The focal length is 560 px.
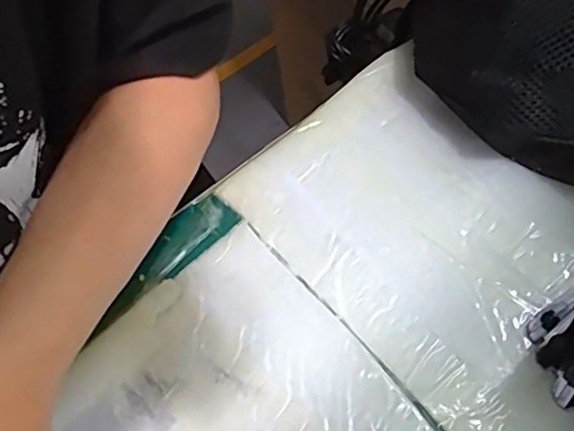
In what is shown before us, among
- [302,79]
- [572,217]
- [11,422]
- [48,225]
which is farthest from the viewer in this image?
[302,79]

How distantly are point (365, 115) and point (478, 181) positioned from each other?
91 millimetres

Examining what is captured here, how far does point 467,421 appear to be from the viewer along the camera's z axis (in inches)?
11.08

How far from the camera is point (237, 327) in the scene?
0.32m

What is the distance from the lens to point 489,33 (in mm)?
309

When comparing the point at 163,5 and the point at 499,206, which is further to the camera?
the point at 499,206

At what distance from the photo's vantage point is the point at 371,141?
37.6 centimetres

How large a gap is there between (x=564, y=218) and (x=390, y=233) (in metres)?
0.11

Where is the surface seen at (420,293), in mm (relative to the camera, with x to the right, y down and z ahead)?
(78, 45, 317)

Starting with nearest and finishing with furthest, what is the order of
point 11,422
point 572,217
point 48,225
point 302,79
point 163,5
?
point 11,422
point 48,225
point 163,5
point 572,217
point 302,79

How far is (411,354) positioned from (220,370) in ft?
0.34

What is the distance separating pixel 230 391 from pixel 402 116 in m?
0.21

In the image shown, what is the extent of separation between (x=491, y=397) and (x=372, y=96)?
0.21m

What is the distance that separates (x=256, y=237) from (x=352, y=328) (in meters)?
0.08

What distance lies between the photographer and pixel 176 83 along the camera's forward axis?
11.81 inches

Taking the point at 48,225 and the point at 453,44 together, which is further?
the point at 453,44

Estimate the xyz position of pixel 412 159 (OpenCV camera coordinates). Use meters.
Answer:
(0.084, -0.037, 0.364)

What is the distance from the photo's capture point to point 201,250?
355mm

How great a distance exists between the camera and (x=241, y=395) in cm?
30.5

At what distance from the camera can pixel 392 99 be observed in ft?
1.27

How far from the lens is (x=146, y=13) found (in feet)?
0.94

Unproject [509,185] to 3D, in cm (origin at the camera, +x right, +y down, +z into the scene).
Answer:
(14.2, -2.0, 34.3)

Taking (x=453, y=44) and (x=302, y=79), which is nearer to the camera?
(x=453, y=44)
